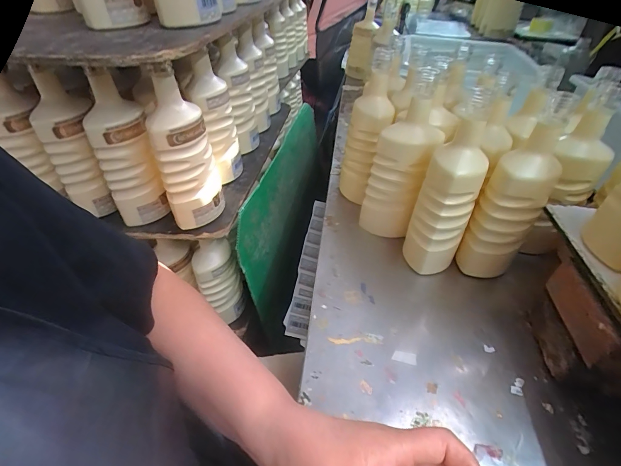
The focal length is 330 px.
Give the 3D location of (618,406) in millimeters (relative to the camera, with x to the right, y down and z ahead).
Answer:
(310, 174, 333)

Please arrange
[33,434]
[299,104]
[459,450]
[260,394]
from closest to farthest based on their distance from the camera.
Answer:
1. [33,434]
2. [459,450]
3. [260,394]
4. [299,104]

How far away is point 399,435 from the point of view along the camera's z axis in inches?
8.89

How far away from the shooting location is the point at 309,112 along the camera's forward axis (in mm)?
880

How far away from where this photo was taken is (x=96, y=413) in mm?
183

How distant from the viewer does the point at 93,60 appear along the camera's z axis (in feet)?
1.126

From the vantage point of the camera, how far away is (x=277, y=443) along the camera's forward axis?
22.5 centimetres

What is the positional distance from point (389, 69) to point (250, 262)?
0.399 m

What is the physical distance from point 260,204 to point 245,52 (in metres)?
0.312

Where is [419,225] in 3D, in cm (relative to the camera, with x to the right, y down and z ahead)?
(15.1, -1.1, 45.8)

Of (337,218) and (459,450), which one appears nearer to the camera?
(459,450)

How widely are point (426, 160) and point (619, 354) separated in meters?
0.288

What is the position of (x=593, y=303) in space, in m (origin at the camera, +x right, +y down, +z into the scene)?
(0.284, 0.071, 0.332)

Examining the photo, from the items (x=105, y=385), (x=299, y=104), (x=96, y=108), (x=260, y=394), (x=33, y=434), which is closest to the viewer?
(x=33, y=434)

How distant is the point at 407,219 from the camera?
52.2cm

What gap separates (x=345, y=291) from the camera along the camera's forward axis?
0.468 metres

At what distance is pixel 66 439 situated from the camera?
0.543 feet

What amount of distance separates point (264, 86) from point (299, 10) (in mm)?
322

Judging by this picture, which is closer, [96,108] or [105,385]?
[105,385]

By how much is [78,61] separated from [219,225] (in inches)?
10.78

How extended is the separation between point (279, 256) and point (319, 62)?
0.794 m

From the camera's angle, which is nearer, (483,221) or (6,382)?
(6,382)

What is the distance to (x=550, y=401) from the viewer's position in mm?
359
